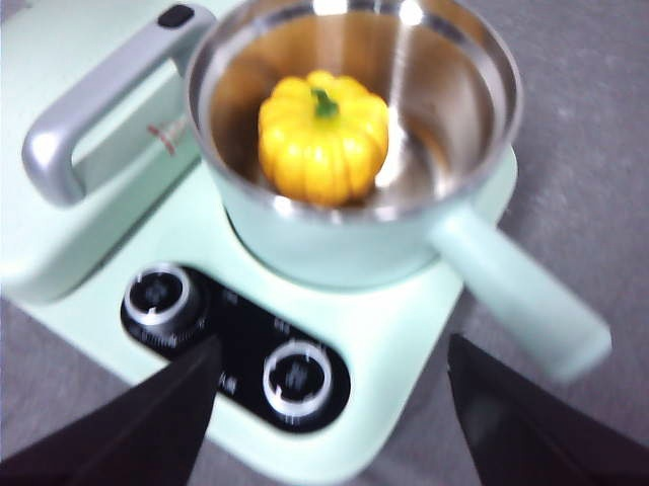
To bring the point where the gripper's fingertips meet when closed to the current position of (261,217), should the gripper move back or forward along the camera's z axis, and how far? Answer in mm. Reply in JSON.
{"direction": "forward", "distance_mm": 81}

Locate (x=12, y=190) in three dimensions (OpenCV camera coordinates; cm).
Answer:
(-17.3, -2.7, 24.8)

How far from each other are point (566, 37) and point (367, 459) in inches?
16.61

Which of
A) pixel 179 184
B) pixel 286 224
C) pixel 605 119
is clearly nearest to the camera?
pixel 286 224

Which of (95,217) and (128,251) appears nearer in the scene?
(95,217)

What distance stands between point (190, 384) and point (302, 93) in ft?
0.643

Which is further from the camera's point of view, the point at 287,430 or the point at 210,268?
the point at 210,268

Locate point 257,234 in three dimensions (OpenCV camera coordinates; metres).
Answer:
(-0.038, -0.004, 0.228)

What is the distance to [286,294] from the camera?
0.845 ft

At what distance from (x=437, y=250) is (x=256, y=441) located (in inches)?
5.01

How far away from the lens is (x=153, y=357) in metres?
0.240

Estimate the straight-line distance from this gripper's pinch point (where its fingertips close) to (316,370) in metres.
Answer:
0.103

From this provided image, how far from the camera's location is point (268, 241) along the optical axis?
227mm

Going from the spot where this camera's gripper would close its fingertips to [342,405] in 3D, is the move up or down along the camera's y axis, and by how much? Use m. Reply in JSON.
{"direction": "down", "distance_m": 0.051}

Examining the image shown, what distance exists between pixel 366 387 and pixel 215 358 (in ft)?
0.432

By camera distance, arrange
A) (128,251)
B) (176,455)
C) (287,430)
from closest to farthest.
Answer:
(176,455) → (287,430) → (128,251)

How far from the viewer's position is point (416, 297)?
10.10 inches

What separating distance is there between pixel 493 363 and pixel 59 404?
0.925 feet

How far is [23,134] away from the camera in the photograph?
0.266m

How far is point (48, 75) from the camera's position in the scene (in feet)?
0.947

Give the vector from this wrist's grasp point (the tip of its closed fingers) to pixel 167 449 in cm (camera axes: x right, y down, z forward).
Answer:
(-3.4, 1.2, -3.1)

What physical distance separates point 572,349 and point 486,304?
38 millimetres

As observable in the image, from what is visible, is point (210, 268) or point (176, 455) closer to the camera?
point (176, 455)

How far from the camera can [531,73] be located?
415 millimetres

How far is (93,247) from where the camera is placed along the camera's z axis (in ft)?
0.833

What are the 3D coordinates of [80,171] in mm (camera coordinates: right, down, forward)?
(-136, -38, 249)

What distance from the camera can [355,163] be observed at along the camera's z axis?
0.254m
